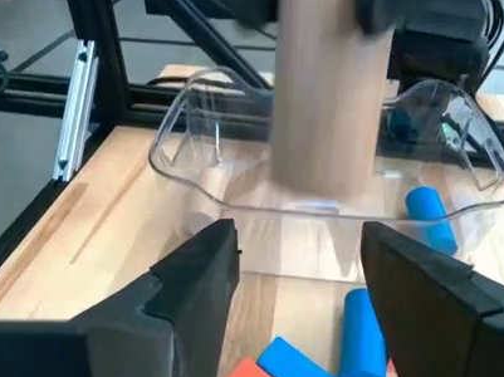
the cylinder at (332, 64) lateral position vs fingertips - Right by 0.5 centimeters.
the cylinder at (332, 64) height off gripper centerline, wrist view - Up by 4.5 centimeters.
